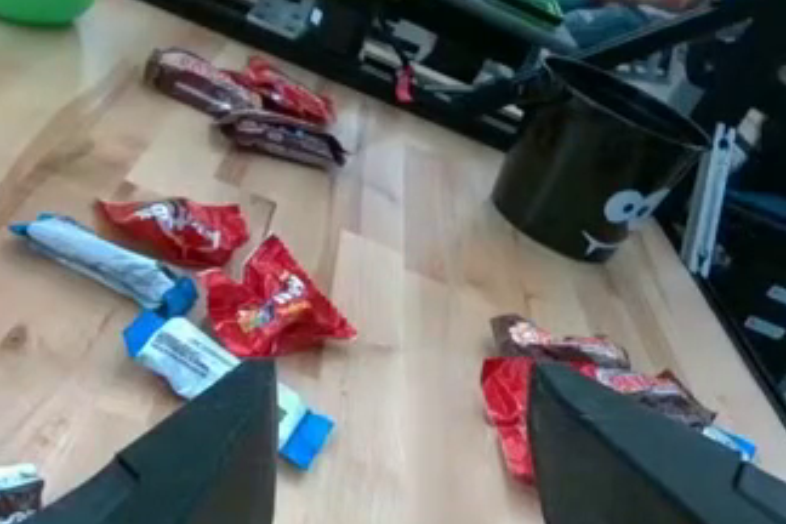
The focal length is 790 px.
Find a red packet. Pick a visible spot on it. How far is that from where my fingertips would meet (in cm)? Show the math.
Where the fingertips would meet: at (407, 395), depth ~ 11.0 cm
Red packet: at (195, 234), depth ~ 40.2 cm
Forward = object depth - fingertip depth = 40.2 - 11.0 = 29.2 cm
Right of the fingertips ~ -8.1 cm
Down from the fingertips ~ -3.1 cm
Total distance = sqrt(forward**2 + right**2 + down**2) = sqrt(29.2**2 + (-8.1)**2 + (-3.1)**2) = 30.5 cm
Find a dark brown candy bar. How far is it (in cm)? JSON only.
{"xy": [270, 132], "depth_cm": 54.0}
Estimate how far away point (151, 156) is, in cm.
48.2
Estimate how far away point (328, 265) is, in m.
0.458
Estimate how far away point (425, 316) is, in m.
0.455
